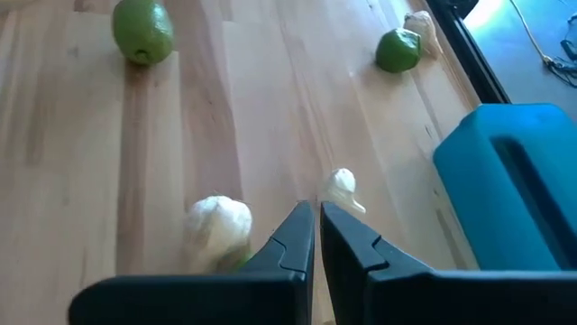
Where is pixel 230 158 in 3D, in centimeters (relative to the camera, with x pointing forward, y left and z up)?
(24.0, 5.2, 0.4)

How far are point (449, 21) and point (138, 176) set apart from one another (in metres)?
0.453

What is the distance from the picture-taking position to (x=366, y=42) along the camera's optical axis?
0.359 m

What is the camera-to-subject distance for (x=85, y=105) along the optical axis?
8.87 inches

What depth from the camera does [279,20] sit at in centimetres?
33.2

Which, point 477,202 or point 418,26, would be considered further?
point 418,26

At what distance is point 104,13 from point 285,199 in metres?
0.239

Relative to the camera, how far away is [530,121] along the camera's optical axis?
0.306 metres

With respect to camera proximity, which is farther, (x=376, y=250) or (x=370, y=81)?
(x=370, y=81)

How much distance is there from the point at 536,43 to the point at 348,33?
291.2 cm

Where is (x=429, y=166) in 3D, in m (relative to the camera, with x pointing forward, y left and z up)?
(0.299, -0.139, -0.004)

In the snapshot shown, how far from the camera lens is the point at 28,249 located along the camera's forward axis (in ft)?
0.578

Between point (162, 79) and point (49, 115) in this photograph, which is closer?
point (49, 115)

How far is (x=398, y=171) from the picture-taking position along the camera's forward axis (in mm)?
285

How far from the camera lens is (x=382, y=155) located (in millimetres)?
288

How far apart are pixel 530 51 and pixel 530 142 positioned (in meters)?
2.683

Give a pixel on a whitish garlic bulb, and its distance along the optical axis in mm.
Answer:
(219, 228), 176 mm

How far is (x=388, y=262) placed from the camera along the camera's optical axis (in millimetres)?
62
